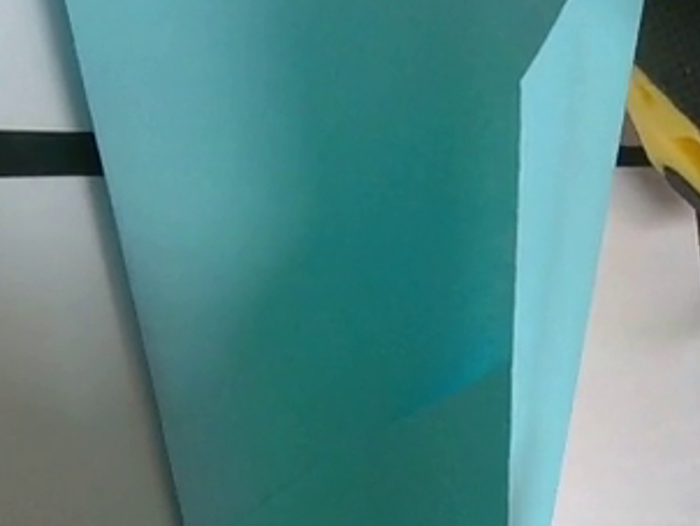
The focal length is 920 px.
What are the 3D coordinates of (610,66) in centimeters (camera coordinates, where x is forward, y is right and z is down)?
(8.7, 2.5, -1.9)

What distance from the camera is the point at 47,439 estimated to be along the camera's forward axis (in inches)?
3.28

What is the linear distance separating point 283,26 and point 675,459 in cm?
13.3

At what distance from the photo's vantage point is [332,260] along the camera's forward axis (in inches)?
3.27

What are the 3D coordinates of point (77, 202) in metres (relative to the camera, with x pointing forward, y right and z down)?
(0.088, -0.024, -0.005)

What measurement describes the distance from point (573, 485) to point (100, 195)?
0.093 m

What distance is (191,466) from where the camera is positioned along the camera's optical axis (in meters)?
0.088

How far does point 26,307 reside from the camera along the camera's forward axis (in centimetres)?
8.4

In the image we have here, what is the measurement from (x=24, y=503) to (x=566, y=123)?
57 mm

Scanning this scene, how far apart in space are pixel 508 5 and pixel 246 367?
0.039 meters

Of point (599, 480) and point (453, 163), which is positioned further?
point (599, 480)

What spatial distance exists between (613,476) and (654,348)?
3.0 cm

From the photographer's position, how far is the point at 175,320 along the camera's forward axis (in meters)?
0.087

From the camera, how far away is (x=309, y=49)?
8.3cm

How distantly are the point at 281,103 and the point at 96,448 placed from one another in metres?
0.035

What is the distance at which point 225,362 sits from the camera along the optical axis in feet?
0.282

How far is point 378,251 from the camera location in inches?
3.23

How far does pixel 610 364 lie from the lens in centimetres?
16.1

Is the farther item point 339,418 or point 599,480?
point 599,480

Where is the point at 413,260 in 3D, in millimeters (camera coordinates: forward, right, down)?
(81, 6, 0)

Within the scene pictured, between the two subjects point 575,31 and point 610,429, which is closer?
point 575,31
